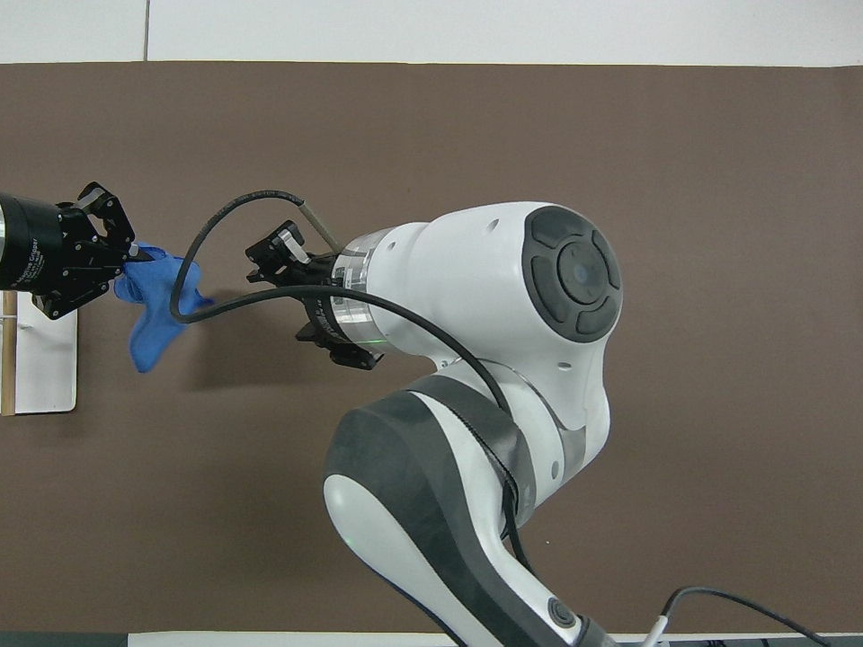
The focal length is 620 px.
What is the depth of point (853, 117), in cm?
88.5
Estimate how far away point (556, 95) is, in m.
0.890
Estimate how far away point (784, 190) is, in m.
0.877
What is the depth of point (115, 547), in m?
0.814
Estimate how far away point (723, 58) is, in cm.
90.1
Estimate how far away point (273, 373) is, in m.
0.849
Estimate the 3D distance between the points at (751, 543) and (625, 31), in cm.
74.4
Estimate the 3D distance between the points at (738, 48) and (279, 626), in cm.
104.4
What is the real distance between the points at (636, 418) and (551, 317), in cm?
62.2
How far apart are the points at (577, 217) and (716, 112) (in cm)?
72.7
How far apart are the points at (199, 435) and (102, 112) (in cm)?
48.5
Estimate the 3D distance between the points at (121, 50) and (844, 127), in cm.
105.2
